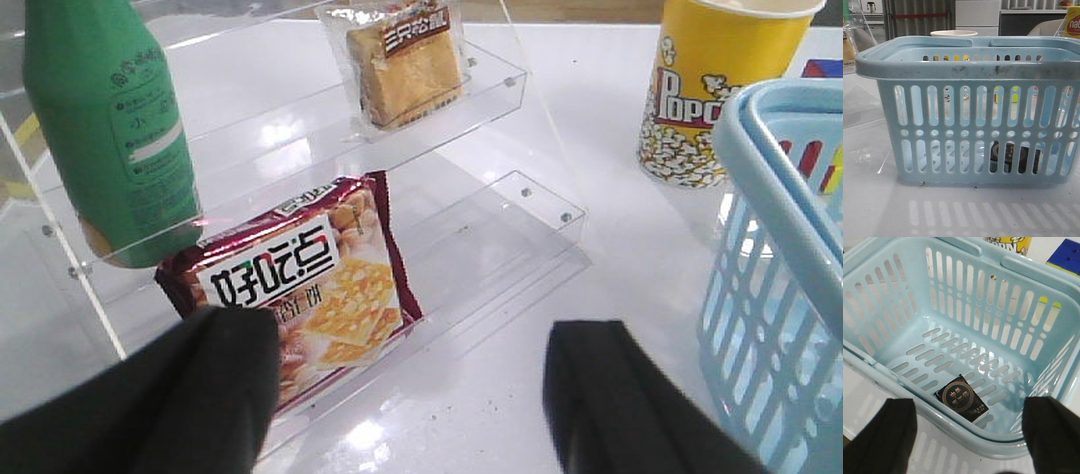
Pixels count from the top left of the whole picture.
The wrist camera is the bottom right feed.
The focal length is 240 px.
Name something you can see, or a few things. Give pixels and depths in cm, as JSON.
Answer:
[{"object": "black tissue pack", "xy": [961, 397], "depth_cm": 37.3}, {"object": "colour cube", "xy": [1076, 259], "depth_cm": 45.0}]

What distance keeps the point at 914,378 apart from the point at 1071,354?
0.268 m

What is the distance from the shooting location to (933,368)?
43.3 centimetres

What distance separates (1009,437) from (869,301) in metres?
0.287

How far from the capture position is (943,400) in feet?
1.221

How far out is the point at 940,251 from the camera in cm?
35.7

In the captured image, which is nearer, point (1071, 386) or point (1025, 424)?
point (1025, 424)

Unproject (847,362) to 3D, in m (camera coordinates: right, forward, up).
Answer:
(-0.111, 0.240, -0.006)

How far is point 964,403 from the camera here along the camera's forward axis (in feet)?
1.208

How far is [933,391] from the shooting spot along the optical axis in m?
0.409

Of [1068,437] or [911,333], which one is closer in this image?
[1068,437]

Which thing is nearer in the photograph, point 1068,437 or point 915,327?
point 1068,437

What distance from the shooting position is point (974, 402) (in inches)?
14.52

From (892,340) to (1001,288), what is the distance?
220 mm

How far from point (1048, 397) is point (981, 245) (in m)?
0.269

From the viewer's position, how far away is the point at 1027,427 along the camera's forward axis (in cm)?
10.6

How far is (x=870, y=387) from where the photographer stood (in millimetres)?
424

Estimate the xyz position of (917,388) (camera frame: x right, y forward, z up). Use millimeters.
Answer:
(-39, 219, -30)
